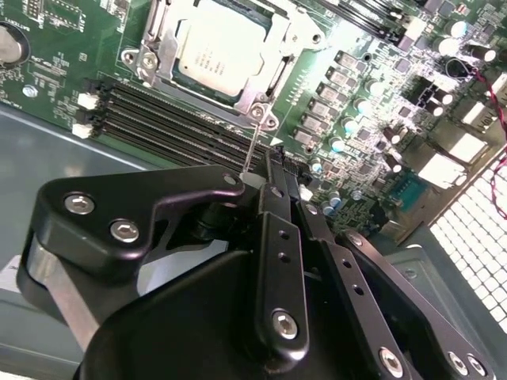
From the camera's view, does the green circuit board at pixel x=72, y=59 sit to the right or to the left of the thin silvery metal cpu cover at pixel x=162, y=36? Left
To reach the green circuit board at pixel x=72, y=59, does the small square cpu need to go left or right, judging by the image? Left
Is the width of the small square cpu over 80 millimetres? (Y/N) N
